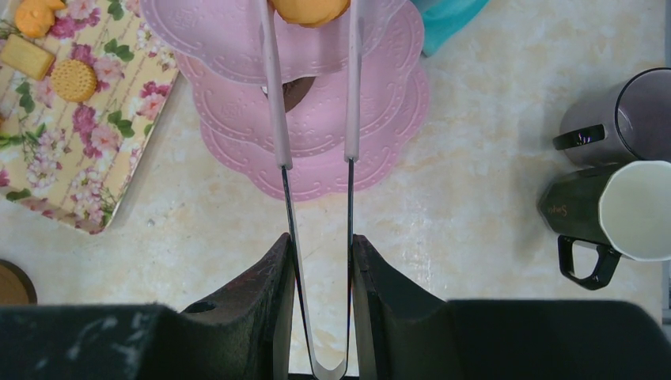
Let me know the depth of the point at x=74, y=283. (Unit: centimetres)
Estimated at 39.7 centimetres.
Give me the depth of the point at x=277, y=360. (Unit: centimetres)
Somewhere near 8.2 centimetres.
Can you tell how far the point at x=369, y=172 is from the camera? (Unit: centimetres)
The depth is 38.0 centimetres.
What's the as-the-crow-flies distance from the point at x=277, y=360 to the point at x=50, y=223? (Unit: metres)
The distance is about 0.452 metres.
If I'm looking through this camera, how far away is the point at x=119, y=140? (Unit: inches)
That's 15.6 inches.
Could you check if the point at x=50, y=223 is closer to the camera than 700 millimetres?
Yes
